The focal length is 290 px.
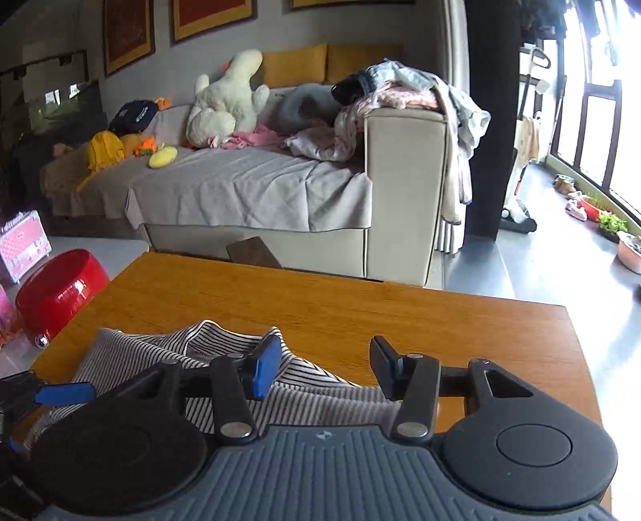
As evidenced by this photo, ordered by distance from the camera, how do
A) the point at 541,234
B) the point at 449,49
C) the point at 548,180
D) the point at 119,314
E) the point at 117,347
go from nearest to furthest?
the point at 117,347, the point at 119,314, the point at 449,49, the point at 541,234, the point at 548,180

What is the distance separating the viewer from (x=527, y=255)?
1289 millimetres

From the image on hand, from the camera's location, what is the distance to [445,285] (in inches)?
44.08

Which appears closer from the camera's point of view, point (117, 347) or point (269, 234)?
point (117, 347)

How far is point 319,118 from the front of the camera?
4.192 ft

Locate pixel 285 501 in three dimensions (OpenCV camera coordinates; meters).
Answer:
(-0.006, 0.037, 0.037)

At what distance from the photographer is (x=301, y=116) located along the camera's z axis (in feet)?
4.242

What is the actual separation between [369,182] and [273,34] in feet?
4.257

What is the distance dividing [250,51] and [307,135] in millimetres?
804

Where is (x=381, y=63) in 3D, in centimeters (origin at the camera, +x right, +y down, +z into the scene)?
(17.2, -61.4, 72.0)

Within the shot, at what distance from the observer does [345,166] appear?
921 millimetres

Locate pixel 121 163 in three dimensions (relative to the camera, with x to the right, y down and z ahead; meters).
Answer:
(-1.238, -0.658, 1.445)

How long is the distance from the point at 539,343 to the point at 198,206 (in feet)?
3.812

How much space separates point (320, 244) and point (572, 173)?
10.038 feet

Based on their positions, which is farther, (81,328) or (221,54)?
(221,54)

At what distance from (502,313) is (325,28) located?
1.711 m

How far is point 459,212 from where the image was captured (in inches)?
40.68

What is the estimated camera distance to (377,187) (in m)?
0.871

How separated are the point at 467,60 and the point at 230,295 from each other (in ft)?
4.073

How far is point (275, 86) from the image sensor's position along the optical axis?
1.402m

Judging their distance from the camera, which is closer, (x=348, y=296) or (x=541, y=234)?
(x=348, y=296)

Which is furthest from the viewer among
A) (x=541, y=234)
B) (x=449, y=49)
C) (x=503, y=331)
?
(x=541, y=234)

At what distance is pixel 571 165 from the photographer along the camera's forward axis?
7.520 feet
